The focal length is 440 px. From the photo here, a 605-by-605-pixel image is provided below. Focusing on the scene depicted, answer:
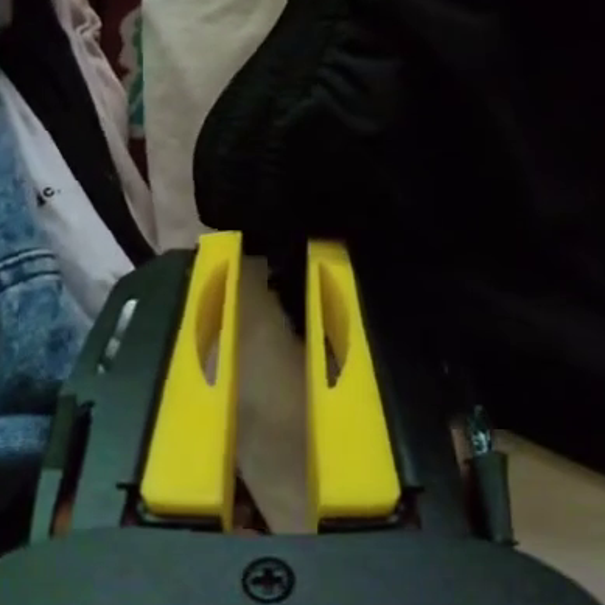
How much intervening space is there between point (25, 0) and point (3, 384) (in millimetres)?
317

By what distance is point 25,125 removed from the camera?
229mm

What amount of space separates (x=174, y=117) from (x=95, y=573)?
24.6cm

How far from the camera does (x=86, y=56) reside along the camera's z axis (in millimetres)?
300

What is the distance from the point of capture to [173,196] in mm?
246

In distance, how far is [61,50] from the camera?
27.6 cm

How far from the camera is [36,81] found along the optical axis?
0.25 m

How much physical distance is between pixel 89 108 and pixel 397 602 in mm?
341

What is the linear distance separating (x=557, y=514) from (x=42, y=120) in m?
0.38

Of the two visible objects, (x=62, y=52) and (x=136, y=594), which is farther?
(x=62, y=52)

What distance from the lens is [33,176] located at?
0.714ft

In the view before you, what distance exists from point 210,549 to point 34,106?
308 mm

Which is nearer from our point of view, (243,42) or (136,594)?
(136,594)

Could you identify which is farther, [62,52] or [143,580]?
[62,52]

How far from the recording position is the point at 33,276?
178mm

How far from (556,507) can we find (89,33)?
1.561ft

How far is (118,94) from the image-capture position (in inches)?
12.29

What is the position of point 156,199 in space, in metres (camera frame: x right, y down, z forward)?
(-0.089, -0.061, 0.252)

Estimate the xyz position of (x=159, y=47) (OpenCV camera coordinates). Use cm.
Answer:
(-8.9, -15.9, 23.5)

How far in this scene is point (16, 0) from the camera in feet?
0.82

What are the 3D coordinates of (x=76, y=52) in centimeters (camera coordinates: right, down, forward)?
(-18.6, -20.3, 29.2)
